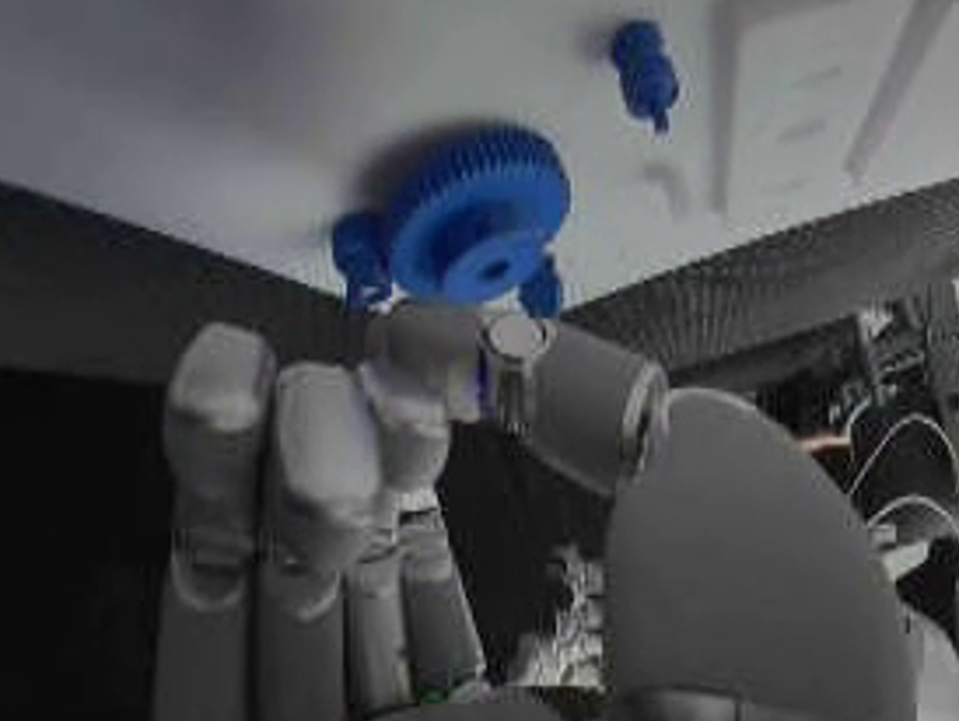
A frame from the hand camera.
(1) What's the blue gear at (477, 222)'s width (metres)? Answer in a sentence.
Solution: The real-world width of the blue gear at (477, 222) is close to 0.056 m.
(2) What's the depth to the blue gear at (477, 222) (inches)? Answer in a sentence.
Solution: The distance between the lens and the blue gear at (477, 222) is 5.1 in.
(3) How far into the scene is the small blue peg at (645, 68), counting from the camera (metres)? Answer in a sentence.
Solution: The distance from the camera to the small blue peg at (645, 68) is 0.093 m.
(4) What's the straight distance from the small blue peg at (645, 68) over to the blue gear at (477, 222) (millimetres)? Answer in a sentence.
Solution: Measured in 3D, the distance from the small blue peg at (645, 68) to the blue gear at (477, 222) is 57 mm.
